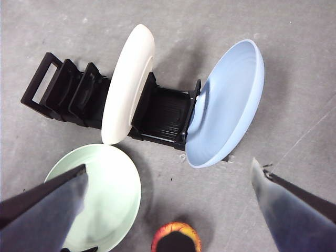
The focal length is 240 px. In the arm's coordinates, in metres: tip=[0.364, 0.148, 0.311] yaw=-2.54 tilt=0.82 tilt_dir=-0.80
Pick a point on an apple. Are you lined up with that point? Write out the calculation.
Apple: at (176, 233)
Spot straight below the gripper: (201, 214)
Gap right in the picture: about -0.033 m
Gap up in the picture: about -0.030 m
Picture right, in the arm's axes = (cos(yaw), sin(yaw)) = (cos(-2.54), sin(-2.54)) = (-0.824, -0.566)
Picture up, in the arm's axes = (-sin(yaw), cos(yaw)) = (0.566, -0.824)
Move = gap right * picture right + gap up * picture up = -0.033 * (-0.824, -0.566) + (-0.030) * (0.566, -0.824) = (0.010, 0.043) m
Target = tip + move = (0.364, 0.148) + (0.010, 0.043) = (0.374, 0.191) m
Length of the move = sqrt(0.010^2 + 0.043^2) = 0.044 m
Lined up (within 0.02 m)? 0.044 >= 0.02, so no
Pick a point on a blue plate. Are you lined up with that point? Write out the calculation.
Blue plate: at (228, 105)
Spot straight below the gripper: (201, 214)
Gap right in the picture: about 0.053 m
Gap up in the picture: about 0.148 m
Picture right, in the arm's axes = (cos(yaw), sin(yaw)) = (cos(-2.54), sin(-2.54)) = (-0.824, -0.566)
Picture up, in the arm's axes = (-sin(yaw), cos(yaw)) = (0.566, -0.824)
Move = gap right * picture right + gap up * picture up = 0.053 * (-0.824, -0.566) + 0.148 * (0.566, -0.824) = (0.040, -0.152) m
Target = tip + move = (0.364, 0.148) + (0.040, -0.152) = (0.404, -0.004) m
Length of the move = sqrt(0.040^2 + (-0.152)^2) = 0.157 m
Lined up (within 0.02 m)? 0.157 >= 0.02, so no
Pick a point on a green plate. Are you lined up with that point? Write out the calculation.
Green plate: at (112, 194)
Spot straight below the gripper: (201, 214)
Gap right in the picture: about -0.157 m
Gap up in the picture: about 0.033 m
Picture right, in the arm's axes = (cos(yaw), sin(yaw)) = (cos(-2.54), sin(-2.54)) = (-0.824, -0.566)
Picture up, in the arm's axes = (-sin(yaw), cos(yaw)) = (0.566, -0.824)
Move = gap right * picture right + gap up * picture up = -0.157 * (-0.824, -0.566) + 0.033 * (0.566, -0.824) = (0.148, 0.062) m
Target = tip + move = (0.364, 0.148) + (0.148, 0.062) = (0.512, 0.210) m
Length of the move = sqrt(0.148^2 + 0.062^2) = 0.160 m
Lined up (within 0.02 m)? 0.160 >= 0.02, so no
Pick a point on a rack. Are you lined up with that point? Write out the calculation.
Rack: at (63, 86)
Spot straight below the gripper: (201, 214)
Gap right in the picture: about -0.253 m
Gap up in the picture: about 0.227 m
Picture right, in the arm's axes = (cos(yaw), sin(yaw)) = (cos(-2.54), sin(-2.54)) = (-0.824, -0.566)
Picture up, in the arm's axes = (-sin(yaw), cos(yaw)) = (0.566, -0.824)
Move = gap right * picture right + gap up * picture up = -0.253 * (-0.824, -0.566) + 0.227 * (0.566, -0.824) = (0.337, -0.044) m
Target = tip + move = (0.364, 0.148) + (0.337, -0.044) = (0.701, 0.104) m
Length of the move = sqrt(0.337^2 + (-0.044)^2) = 0.340 m
Lined up (within 0.02 m)? 0.340 >= 0.02, so no
